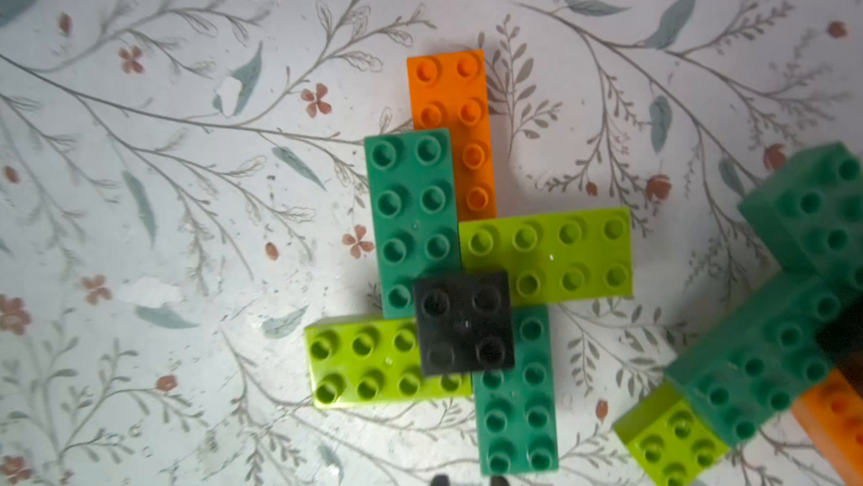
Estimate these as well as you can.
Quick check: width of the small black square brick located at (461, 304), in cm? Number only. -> 3.1
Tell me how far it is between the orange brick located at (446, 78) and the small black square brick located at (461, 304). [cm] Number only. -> 9.0
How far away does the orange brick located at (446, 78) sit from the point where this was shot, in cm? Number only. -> 15.5
